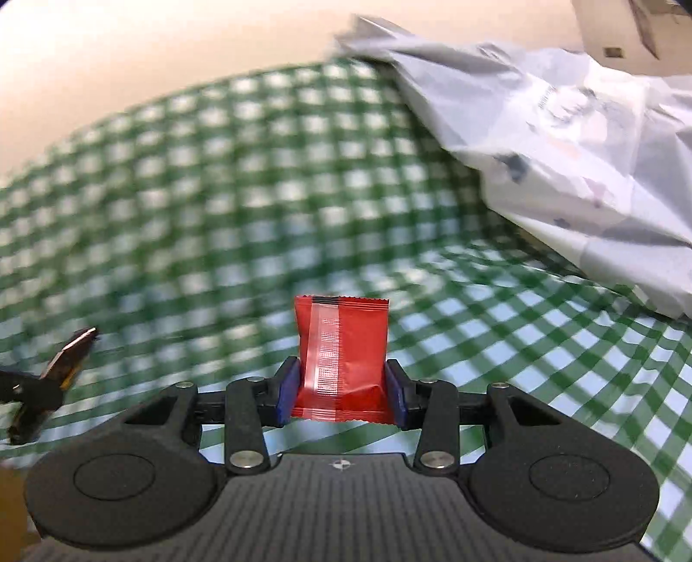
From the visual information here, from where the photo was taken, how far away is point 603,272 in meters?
0.373

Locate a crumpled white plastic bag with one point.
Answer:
[583,164]

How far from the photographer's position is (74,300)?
16.09 inches

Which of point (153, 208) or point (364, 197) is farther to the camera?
point (364, 197)

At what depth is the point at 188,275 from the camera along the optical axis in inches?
18.74

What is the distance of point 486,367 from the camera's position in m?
0.342

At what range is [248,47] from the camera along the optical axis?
560 mm

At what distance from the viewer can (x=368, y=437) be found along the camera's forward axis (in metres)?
0.291

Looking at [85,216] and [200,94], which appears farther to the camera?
[200,94]

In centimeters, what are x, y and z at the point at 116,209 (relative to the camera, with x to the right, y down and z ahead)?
(-38.1, -12.2, 43.1)

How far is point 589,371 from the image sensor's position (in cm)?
28.3

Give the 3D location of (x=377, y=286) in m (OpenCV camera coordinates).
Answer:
(0.052, 0.009, 0.535)

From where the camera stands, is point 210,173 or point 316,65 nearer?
point 210,173

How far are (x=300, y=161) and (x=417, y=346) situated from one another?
0.351 m

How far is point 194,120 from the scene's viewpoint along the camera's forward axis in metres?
0.462

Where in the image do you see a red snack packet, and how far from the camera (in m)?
[343, 350], 0.146 m

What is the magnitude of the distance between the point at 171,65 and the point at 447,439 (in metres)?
0.785

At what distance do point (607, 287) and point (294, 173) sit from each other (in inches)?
21.00

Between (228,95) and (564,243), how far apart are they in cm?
62.5
